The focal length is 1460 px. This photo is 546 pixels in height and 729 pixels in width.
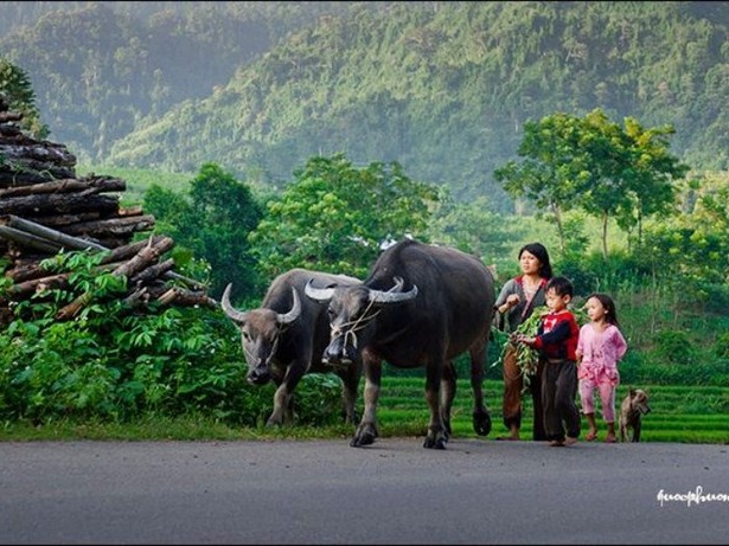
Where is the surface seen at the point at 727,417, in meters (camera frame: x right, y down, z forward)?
(8.87, 3.54, 35.52)

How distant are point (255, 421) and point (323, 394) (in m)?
1.07

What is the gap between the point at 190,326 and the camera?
39.0 ft

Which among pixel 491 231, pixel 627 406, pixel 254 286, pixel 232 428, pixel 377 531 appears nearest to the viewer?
pixel 377 531

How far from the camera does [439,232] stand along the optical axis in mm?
73708

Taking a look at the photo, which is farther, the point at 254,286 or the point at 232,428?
the point at 254,286

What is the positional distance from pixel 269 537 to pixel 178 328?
553cm

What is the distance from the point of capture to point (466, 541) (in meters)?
6.40

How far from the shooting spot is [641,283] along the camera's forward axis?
182ft

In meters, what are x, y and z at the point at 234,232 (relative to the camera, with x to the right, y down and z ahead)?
(-4.34, -1.34, 48.53)

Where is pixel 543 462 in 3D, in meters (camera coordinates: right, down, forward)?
(1.17, 1.24, 9.51)

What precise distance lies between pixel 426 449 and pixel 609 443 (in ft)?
6.47

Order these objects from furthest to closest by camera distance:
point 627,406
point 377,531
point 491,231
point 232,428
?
point 491,231
point 627,406
point 232,428
point 377,531

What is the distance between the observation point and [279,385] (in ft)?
38.4

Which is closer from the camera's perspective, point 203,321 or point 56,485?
point 56,485

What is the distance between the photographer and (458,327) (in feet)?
37.5

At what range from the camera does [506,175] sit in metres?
57.2

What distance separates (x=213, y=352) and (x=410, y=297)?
210 cm

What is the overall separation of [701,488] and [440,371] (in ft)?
9.33

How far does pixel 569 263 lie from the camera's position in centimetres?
5469

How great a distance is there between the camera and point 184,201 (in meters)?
51.2

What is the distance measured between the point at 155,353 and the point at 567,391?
10.6 ft
